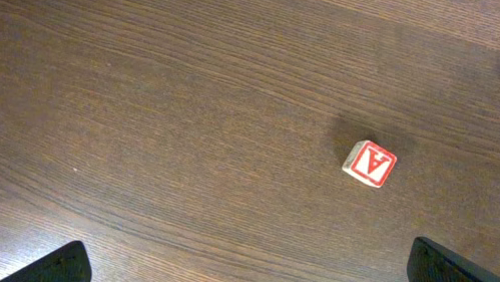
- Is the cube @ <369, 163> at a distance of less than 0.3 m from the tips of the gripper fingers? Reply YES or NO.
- YES
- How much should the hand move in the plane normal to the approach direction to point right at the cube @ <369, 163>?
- right 0.099 m, then down 0.062 m
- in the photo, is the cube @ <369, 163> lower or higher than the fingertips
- higher
